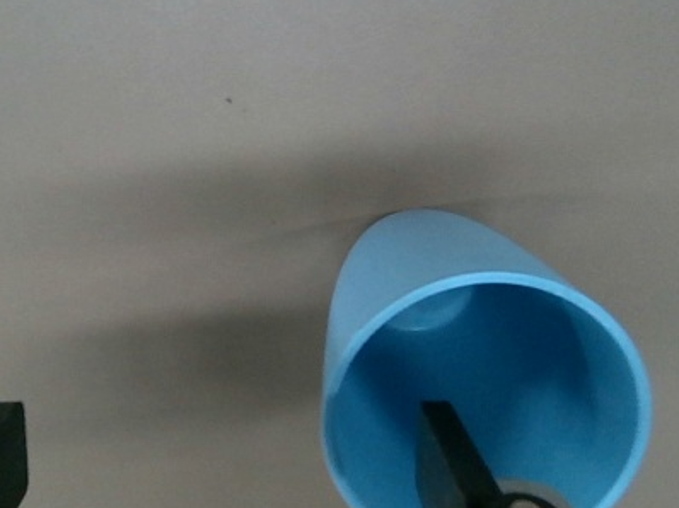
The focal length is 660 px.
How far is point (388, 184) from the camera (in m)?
0.245
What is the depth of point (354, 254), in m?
0.232
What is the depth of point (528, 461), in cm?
18.5
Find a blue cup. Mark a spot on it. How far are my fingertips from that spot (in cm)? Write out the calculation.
Where the fingertips would meet: pixel (223, 415), depth: about 16.4 cm
Blue cup: pixel (447, 312), depth: about 24.8 cm
Ahead = object depth - fingertip depth = 24.8 - 16.4 = 8.4 cm
Right of the fingertips: about 7.9 cm
Down from the fingertips: about -0.7 cm
Straight-line distance = sqrt(ahead^2 + right^2 + down^2) = sqrt(8.4^2 + 7.9^2 + (-0.7)^2) = 11.6 cm
